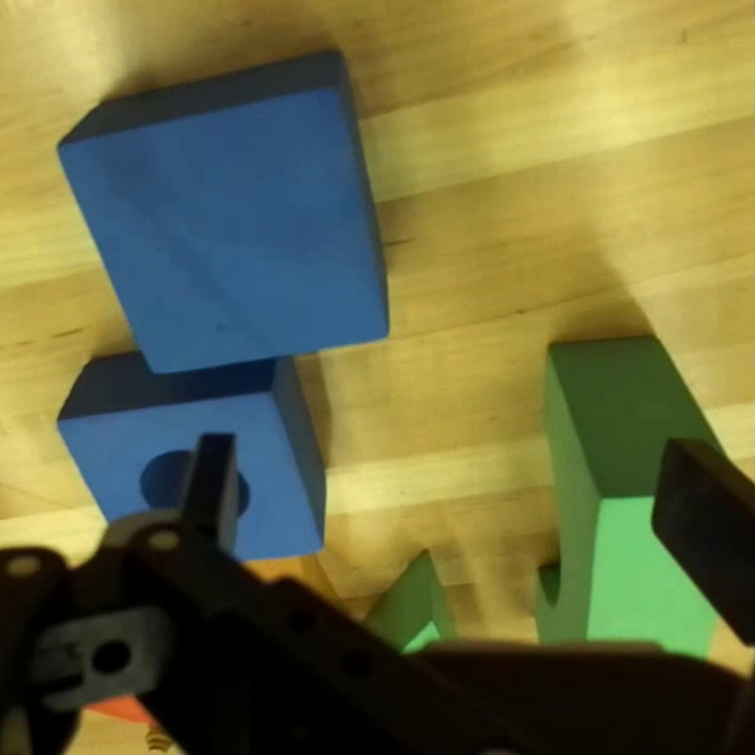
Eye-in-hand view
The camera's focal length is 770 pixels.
Reading the scene right to left like a line of text, which comes first, the solid blue block at (215, 171) or the green arch block at (621, 594)? The green arch block
Suppose the image is rotated 180 degrees. Which of the solid blue block at (215, 171) or the green arch block at (621, 594) would end up nearer the top edge? The green arch block
If someone blew on the solid blue block at (215, 171) from the side facing the middle of the photo, which way would it drift in the image, right or left? Left
In a top-to-bottom list of what's in the photo, would the green arch block at (621, 594) be placed after the solid blue block at (215, 171)? Yes
